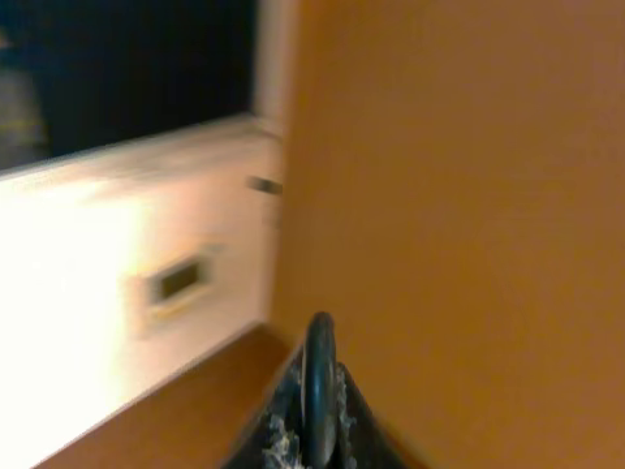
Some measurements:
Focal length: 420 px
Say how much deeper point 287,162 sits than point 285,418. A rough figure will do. 58 cm
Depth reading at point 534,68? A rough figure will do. 38 cm
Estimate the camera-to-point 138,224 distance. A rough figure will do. 49 cm
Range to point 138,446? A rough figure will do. 61 cm
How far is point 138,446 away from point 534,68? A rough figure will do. 69 cm
